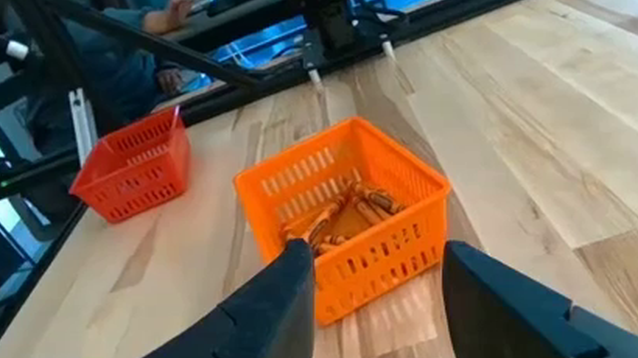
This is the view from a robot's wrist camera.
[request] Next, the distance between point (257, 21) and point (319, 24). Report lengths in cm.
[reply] 43.8 centimeters.
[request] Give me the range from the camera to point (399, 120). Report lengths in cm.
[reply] 50.3 centimeters.
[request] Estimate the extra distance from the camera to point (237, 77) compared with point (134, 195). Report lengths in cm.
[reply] 18.0 centimeters.
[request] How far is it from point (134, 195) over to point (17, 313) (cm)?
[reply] 15.0 centimeters.
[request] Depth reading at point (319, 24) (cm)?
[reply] 67.8 centimeters.
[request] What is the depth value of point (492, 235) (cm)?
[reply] 31.8 centimeters.
